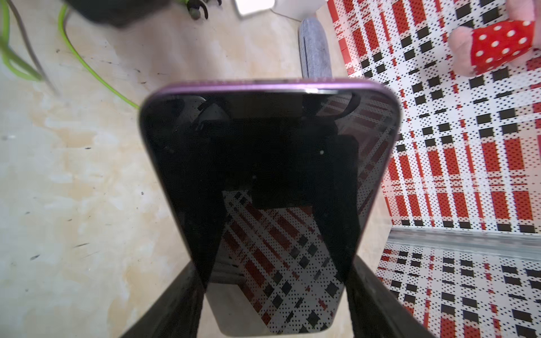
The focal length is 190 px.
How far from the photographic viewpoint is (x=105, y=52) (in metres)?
0.170

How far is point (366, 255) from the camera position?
0.456 meters

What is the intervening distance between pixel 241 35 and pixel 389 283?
0.639 metres

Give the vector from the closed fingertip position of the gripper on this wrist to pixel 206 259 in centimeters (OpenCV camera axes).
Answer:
(-3.2, -0.9, -0.5)

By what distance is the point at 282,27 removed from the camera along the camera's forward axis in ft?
1.165

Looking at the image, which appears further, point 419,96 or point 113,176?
point 419,96

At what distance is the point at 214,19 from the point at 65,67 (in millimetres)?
174

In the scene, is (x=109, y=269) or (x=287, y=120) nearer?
(x=287, y=120)

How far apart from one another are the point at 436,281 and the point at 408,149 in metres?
0.319

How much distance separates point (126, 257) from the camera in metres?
0.159

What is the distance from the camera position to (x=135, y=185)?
171 mm

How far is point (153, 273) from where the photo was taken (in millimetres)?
171

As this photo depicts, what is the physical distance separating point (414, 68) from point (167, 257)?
0.635 metres

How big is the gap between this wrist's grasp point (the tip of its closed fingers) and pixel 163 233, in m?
0.135

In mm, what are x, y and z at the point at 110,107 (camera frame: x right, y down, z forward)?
(-143, -48, 167)

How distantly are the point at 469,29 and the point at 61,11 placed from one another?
56.6cm

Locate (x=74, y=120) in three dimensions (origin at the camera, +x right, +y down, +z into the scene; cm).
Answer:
(-15.8, -3.3, 15.0)

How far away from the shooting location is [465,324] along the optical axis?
369mm

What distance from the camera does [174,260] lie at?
0.601 feet

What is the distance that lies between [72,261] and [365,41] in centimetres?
68.9

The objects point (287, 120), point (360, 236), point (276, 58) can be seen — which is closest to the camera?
point (287, 120)

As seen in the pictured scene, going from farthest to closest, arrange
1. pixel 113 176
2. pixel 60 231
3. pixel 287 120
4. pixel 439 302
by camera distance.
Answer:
pixel 439 302 → pixel 113 176 → pixel 60 231 → pixel 287 120

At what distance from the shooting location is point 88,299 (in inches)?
5.57

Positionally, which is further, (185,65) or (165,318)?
(185,65)

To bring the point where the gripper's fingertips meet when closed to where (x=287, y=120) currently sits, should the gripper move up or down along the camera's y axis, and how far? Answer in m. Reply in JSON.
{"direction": "up", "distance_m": 0.064}

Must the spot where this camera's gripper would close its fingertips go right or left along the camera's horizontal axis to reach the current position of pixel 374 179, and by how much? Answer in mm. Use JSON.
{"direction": "right", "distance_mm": 35}

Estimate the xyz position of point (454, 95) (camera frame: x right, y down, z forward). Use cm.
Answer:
(43.3, -15.7, 45.0)
